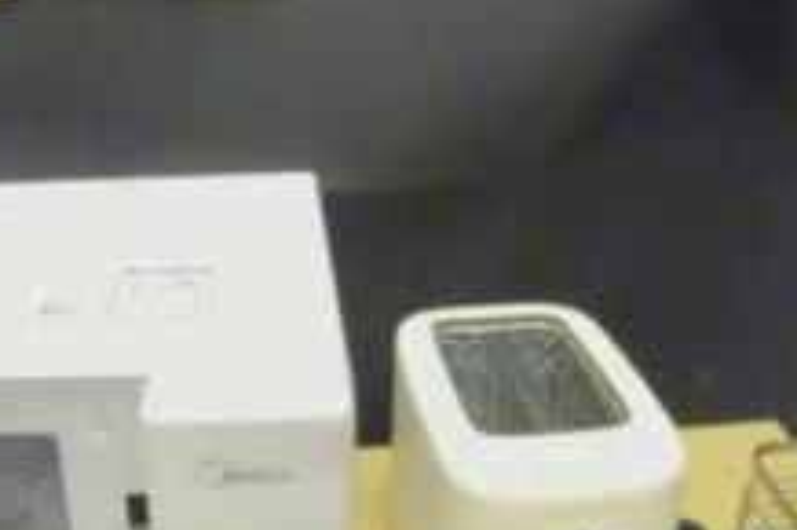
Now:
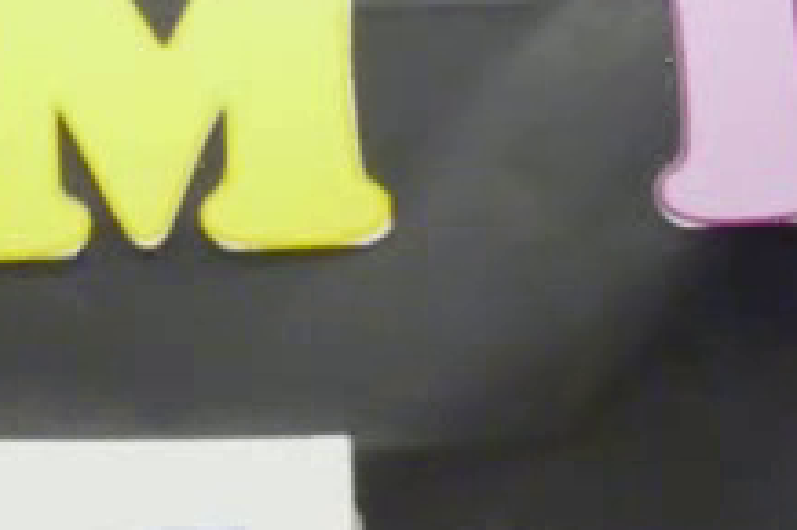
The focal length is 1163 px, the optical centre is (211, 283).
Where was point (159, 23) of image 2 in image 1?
out of view
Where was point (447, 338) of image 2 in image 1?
[411, 75]
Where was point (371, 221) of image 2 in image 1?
out of view
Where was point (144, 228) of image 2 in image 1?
out of view
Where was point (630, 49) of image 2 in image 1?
out of view
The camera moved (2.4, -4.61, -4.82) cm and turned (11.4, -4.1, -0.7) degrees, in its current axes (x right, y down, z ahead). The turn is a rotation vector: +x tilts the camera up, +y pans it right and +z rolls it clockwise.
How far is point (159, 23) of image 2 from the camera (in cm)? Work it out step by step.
In image 1: out of view, so can't triangulate
Depth ≈ 92.8 cm
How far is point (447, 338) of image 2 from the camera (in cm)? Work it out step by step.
In image 1: (411, 75)
Lens distortion: too large to triangulate
Depth ≈ 92.1 cm
